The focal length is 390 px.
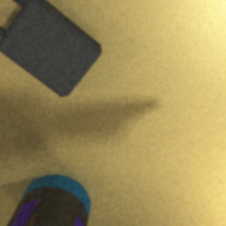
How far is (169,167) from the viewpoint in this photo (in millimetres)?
234

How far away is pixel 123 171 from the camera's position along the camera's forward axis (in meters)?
0.238

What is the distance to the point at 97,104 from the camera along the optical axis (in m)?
0.224

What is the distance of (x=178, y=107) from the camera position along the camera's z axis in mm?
221

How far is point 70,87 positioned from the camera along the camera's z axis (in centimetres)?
20.6

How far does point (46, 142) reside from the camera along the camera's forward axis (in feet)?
0.771

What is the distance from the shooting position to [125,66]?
215 mm

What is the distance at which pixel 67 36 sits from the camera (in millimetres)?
197
